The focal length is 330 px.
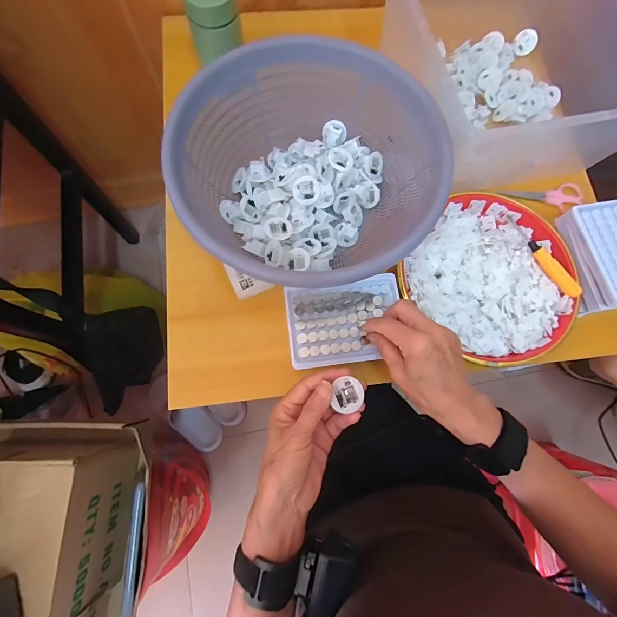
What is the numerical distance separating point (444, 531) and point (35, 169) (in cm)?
135.1

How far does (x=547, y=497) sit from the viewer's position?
28.1 centimetres

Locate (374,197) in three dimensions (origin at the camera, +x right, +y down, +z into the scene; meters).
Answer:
(0.085, -0.144, 0.427)

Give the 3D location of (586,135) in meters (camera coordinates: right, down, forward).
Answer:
(0.376, -0.234, 0.447)

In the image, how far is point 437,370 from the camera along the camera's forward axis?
0.30m

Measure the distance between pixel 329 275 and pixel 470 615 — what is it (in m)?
0.27

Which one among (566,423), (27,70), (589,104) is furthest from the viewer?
(566,423)

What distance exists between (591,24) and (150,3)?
0.63 meters

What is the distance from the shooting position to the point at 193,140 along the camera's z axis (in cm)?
36.2

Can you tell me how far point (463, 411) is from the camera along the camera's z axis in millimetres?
294

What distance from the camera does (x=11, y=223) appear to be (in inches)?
37.03

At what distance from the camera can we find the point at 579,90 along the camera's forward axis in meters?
0.49

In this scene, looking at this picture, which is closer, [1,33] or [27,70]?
[1,33]

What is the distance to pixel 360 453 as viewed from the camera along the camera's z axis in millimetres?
465

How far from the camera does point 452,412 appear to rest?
0.30 meters

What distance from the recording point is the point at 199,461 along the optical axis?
76.8cm

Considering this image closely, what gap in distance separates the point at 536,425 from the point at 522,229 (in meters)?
0.67

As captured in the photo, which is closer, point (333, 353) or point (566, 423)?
point (333, 353)

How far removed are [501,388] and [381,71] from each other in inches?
31.69

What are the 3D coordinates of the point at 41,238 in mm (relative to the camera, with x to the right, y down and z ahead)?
(-826, -215, 1024)

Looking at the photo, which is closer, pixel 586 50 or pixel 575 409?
pixel 586 50

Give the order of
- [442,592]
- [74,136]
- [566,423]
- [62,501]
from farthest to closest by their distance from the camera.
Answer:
[566,423], [74,136], [62,501], [442,592]

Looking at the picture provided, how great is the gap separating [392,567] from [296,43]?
0.52 meters
